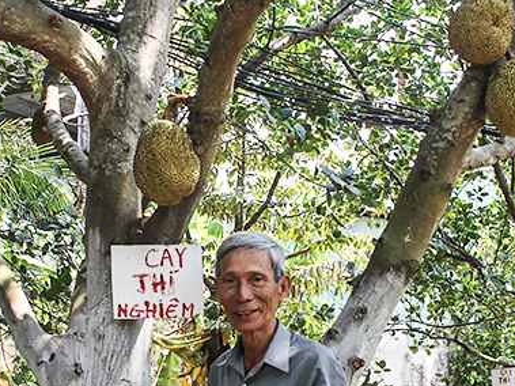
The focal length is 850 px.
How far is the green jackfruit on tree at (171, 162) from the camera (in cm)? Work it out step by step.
Endpoints: (165, 119), (165, 206)
True size ≈ 24.7 cm
Size in pixels = 206 - 119 = 87 px
Depth = focal length * true size / size in pixels = 850 * 24.7 / 87 = 241.3 cm
